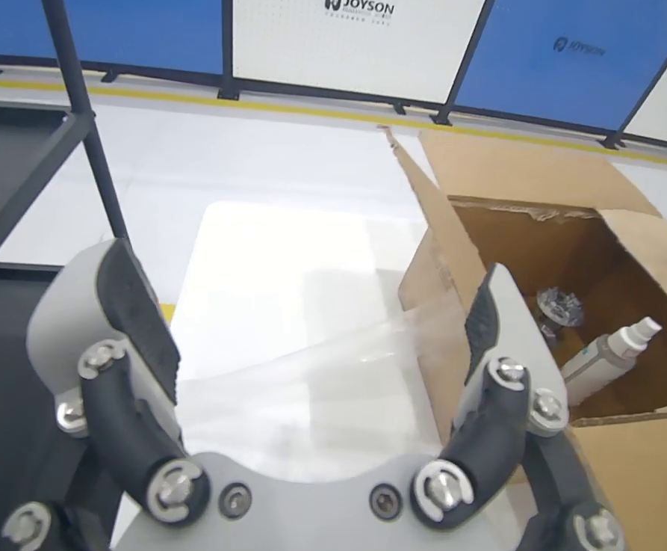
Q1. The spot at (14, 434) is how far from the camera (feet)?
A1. Close to 1.6 feet.

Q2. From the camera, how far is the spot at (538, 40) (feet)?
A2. I'd estimate 7.2 feet.

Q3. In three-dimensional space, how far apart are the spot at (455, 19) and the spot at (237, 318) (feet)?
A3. Roughly 8.0 feet in a straight line.

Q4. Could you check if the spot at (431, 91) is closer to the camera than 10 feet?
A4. Yes

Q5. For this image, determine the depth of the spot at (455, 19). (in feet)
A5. Its depth is about 6.8 feet.

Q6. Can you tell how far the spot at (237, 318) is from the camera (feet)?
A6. Roughly 1.4 feet.

